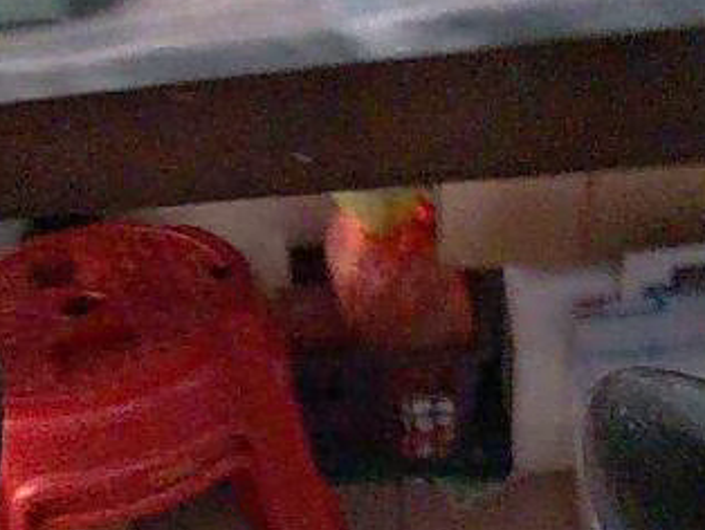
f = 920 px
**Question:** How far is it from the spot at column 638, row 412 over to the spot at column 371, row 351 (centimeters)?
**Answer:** Approximately 100.3 cm.

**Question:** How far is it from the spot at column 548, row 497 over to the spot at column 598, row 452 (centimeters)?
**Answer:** Approximately 107.7 cm.

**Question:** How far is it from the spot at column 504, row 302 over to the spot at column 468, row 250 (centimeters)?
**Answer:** Approximately 8.1 cm.

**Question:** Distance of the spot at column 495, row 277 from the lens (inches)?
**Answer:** Its depth is about 42.4 in.

